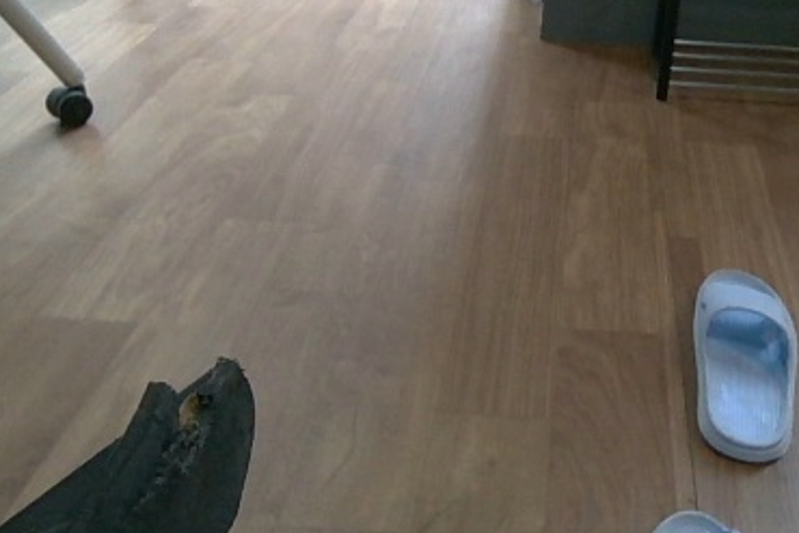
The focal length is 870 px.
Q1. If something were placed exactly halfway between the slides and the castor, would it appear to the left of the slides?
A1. yes

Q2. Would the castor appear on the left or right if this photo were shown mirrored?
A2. right

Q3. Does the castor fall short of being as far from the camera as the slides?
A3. no

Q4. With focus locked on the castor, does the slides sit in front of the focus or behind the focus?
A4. in front of the focus

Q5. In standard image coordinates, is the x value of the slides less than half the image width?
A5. no

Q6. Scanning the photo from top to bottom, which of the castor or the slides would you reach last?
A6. the slides

